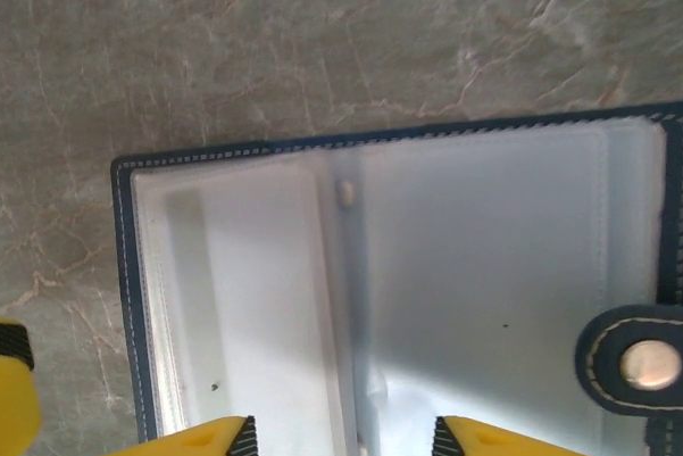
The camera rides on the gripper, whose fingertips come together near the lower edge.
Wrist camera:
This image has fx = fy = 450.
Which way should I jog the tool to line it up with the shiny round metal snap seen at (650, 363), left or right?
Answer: right
